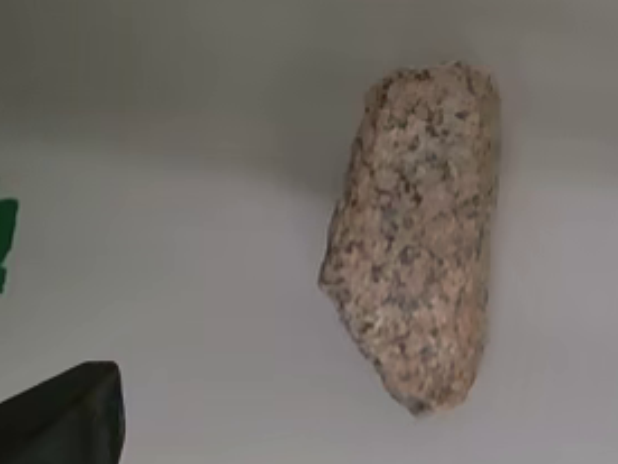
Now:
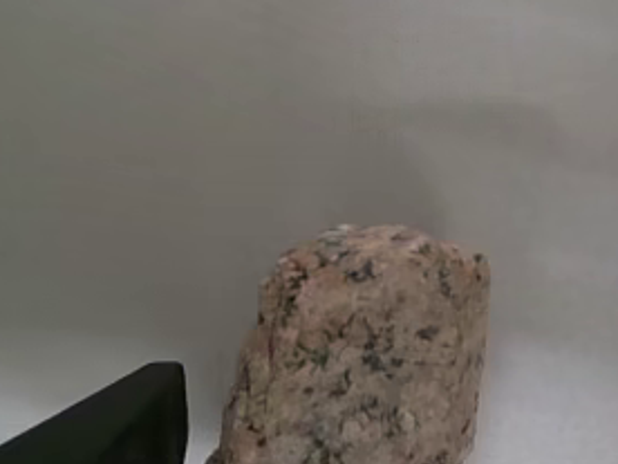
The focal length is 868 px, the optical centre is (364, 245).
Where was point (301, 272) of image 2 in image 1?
[388, 81]
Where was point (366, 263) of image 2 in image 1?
[425, 70]
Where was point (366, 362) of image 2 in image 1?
[427, 130]
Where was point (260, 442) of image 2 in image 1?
[371, 172]
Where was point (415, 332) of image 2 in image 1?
[455, 114]
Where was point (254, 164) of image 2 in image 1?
[346, 62]
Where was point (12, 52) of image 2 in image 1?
[188, 7]
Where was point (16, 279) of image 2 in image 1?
[196, 149]
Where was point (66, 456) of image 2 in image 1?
on the gripper
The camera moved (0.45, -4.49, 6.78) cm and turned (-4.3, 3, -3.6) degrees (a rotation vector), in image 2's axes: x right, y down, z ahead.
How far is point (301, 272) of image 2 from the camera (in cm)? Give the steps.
Same point in image 1: (388, 81)
Lens distortion: small
Without the rotation = (388, 81) rotated by (4.3, -3, 3.6) degrees = (355, 13)
Disparity in y = 13 - 272 = -259 px
Pixels from centre = 13 - 245 = -232 px
Depth = (focal length * move down - pixels from centre * move ahead) / disparity = (868 * (-4.49) - (-232) * 6.78) / (-259) = (-3897.32 - (-1572.96)) / (-259) = -2324.36 / (-259) = 9.0 cm
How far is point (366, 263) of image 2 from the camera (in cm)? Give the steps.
Same point in image 1: (425, 70)
Lens distortion: small
Without the rotation = (425, 70) rotated by (4.3, -3, 3.6) degrees = (393, 4)
Disparity in y = 4 - 263 = -259 px
Pixels from centre = 4 - 245 = -241 px
Depth = (focal length * move down - pixels from centre * move ahead) / disparity = (868 * (-4.49) - (-241) * 6.78) / (-259) = (-3897.32 - (-1633.98)) / (-259) = -2263.34 / (-259) = 8.7 cm
